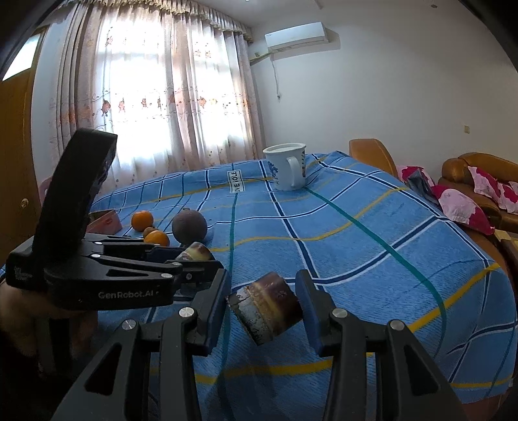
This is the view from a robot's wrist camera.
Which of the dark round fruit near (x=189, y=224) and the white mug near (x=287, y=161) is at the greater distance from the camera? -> the white mug
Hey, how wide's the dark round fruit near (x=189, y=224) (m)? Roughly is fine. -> 0.05 m
